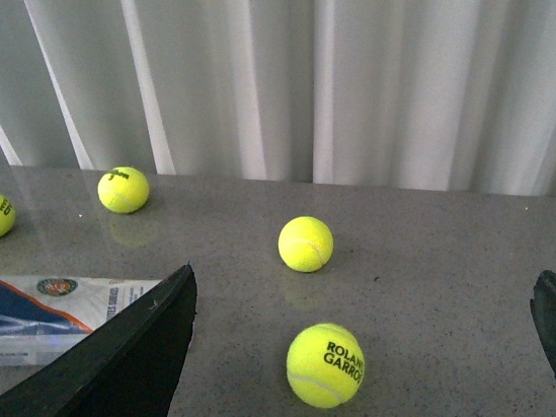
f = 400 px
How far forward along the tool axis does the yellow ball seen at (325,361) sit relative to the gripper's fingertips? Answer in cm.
13.8 centimeters from the fingertips.
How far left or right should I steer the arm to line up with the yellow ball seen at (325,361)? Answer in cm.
0.7 centimeters to the left, approximately.
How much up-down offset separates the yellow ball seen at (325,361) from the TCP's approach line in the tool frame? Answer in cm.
Approximately 21.7 centimeters down.
